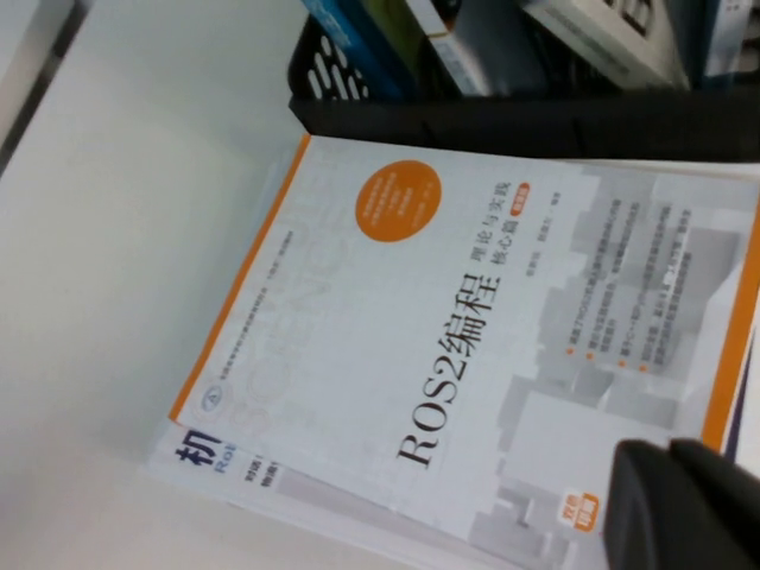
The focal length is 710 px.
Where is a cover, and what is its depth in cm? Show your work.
Pixel: (442, 339)
Edge pixels: (267, 220), (729, 414)
Apparent size = sqrt((729 - 267)^2 + (414 - 220)^2) = 501 px
True size ≈ 26.3 cm
Depth = focal length * true size / apparent size = 710 * 26.3 / 501 = 37.3 cm
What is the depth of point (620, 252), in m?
0.327
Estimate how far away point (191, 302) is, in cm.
48.5
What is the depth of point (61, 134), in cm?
61.8
